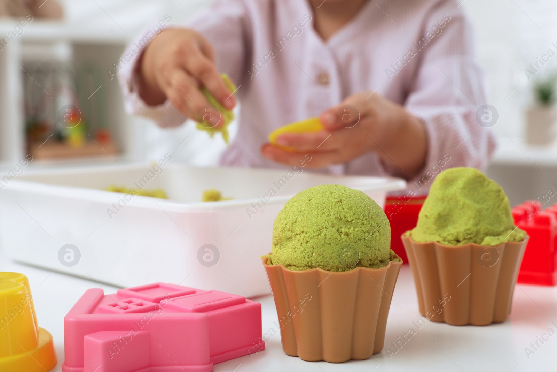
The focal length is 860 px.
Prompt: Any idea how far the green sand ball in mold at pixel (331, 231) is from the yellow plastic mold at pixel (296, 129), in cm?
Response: I'd say 19.5 cm.

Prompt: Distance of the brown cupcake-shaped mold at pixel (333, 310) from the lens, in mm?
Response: 438 mm or so.

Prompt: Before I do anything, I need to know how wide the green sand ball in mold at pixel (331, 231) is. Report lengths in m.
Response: Best guess: 0.060 m.

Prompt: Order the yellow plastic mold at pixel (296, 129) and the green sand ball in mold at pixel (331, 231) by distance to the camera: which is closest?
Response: Pretty sure it's the green sand ball in mold.

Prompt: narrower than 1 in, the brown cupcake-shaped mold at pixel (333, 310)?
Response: No.

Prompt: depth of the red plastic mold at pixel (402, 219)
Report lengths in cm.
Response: Around 58.7 cm.

